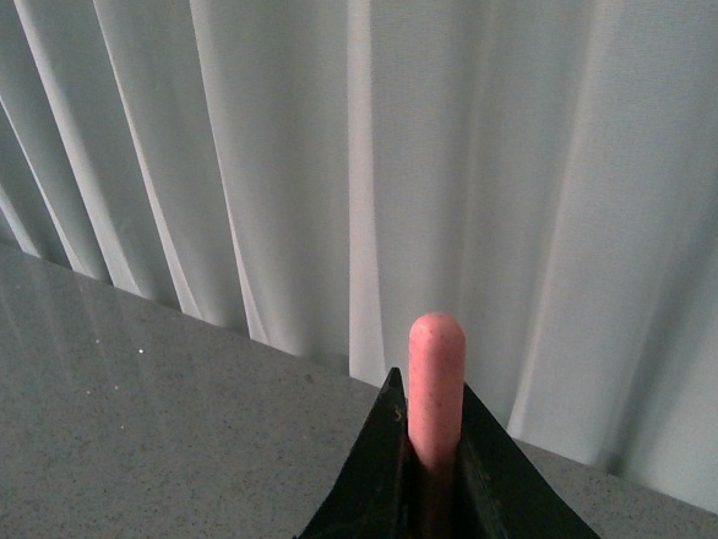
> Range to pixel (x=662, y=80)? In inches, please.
Roughly 11.3 in from the viewpoint.
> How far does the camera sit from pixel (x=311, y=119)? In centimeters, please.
Pixel (x=311, y=119) sits about 46.4 cm away.
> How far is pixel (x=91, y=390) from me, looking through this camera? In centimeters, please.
The depth is 60.1 cm.
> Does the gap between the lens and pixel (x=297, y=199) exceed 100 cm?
nope
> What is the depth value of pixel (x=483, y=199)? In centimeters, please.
Estimated at 45.9 cm.
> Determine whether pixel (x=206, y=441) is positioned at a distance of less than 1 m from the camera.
yep
